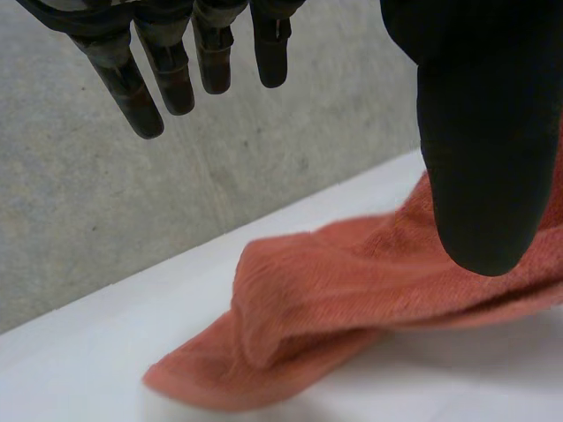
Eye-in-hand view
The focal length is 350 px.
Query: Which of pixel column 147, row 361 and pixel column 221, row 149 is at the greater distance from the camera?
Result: pixel column 221, row 149
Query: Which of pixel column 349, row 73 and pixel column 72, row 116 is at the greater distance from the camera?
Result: pixel column 349, row 73
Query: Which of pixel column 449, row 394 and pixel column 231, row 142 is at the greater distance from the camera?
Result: pixel column 231, row 142
